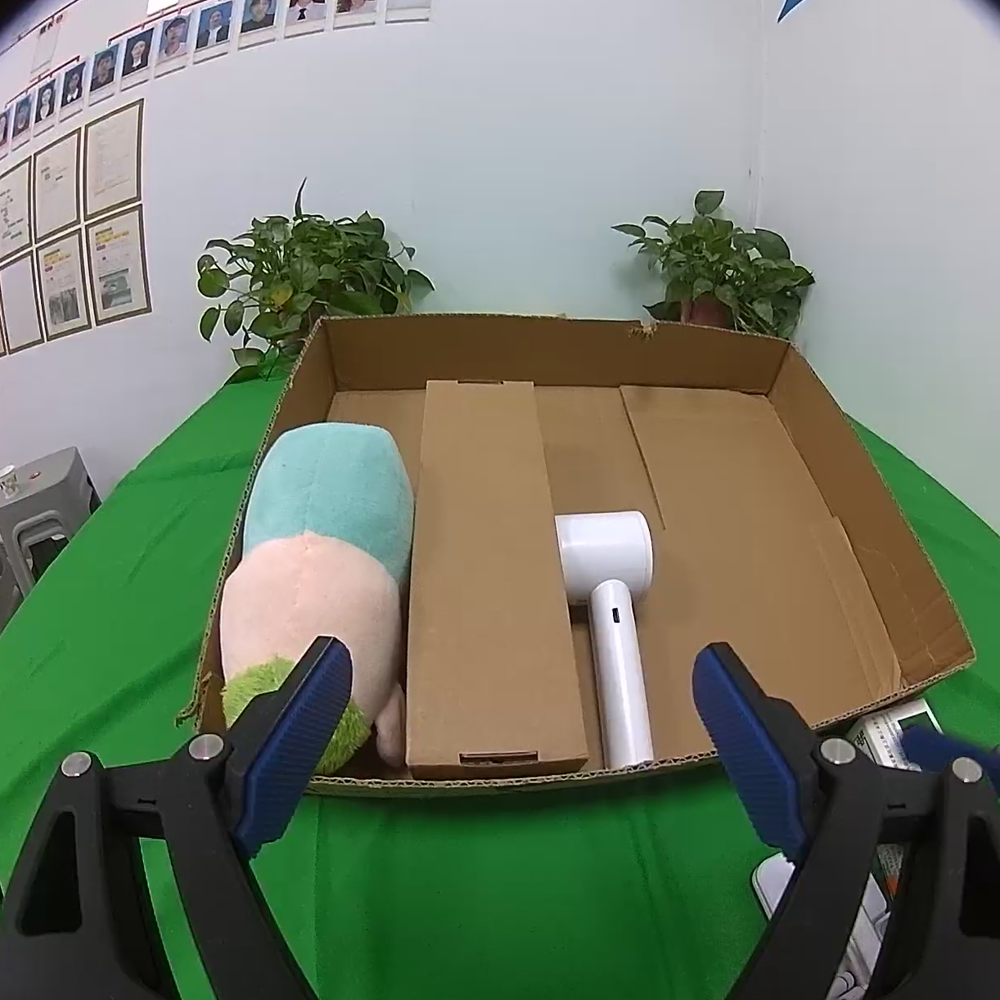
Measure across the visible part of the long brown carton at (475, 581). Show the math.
Actual size ≈ 7.8 cm
Endpoints: (411, 581), (563, 581)
Apparent size = 563 − 411 = 152 px
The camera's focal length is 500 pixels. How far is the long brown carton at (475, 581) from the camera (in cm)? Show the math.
Depth = focal length × actual size ÷ apparent size = 500 × 7.8 ÷ 152 = 25.7 cm
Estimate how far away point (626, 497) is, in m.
0.39
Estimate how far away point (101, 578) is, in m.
0.36
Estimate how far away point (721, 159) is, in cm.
100.7
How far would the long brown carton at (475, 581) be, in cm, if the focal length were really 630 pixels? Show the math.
Depth = focal length × actual size ÷ apparent size = 630 × 7.8 ÷ 152 = 32.3 cm
